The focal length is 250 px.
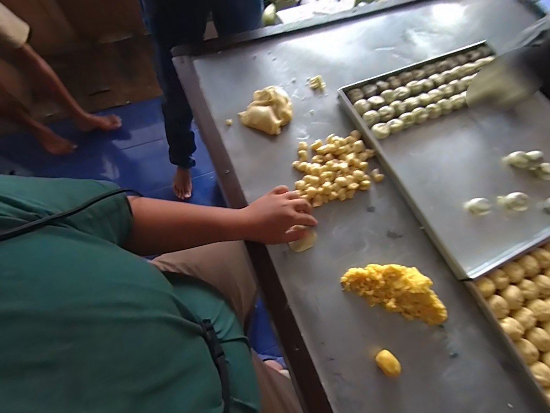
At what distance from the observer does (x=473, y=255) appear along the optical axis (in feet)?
1.738

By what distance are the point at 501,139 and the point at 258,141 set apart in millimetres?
610

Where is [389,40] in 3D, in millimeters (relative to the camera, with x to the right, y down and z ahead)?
(329, -475, 717)

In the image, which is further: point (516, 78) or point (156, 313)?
point (516, 78)

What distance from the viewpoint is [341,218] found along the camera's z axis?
21.17 inches

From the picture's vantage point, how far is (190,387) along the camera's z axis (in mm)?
243

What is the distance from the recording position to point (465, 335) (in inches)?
18.41

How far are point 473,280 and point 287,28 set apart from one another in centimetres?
77.9

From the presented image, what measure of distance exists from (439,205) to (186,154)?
1.020 metres

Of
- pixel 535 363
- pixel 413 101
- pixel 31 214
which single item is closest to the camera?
pixel 31 214

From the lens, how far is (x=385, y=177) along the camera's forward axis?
57.4 cm

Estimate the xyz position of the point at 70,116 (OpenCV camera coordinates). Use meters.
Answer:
(-1.064, -0.467, 1.304)

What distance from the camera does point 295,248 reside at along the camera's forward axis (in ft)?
1.651

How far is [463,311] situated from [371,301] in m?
0.185

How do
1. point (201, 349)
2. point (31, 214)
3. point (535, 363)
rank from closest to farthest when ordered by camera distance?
point (31, 214) < point (201, 349) < point (535, 363)

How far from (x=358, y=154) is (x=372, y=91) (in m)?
0.185

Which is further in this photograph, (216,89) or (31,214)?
(216,89)

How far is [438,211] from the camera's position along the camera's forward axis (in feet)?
1.826

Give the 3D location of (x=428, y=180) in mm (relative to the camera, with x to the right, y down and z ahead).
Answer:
(355, -60, 579)

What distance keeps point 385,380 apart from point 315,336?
0.446 ft

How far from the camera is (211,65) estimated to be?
676mm

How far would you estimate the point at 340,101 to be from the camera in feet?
2.090

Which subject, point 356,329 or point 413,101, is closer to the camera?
point 356,329
